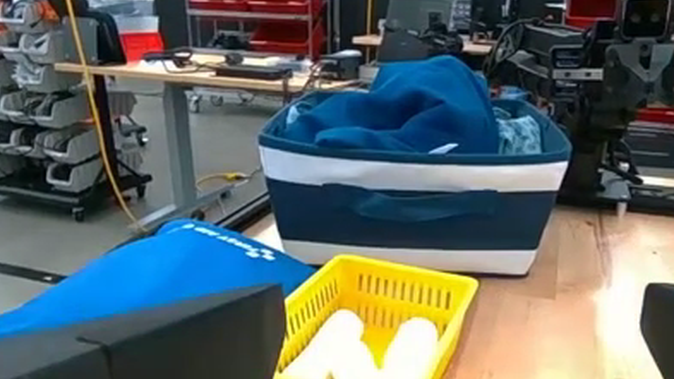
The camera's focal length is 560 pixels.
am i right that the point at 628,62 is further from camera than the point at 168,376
yes
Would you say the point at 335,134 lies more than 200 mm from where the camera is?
yes
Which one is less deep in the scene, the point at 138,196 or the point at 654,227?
the point at 654,227
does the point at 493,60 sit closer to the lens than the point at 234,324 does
no
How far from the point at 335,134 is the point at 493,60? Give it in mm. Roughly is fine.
approx. 473 mm
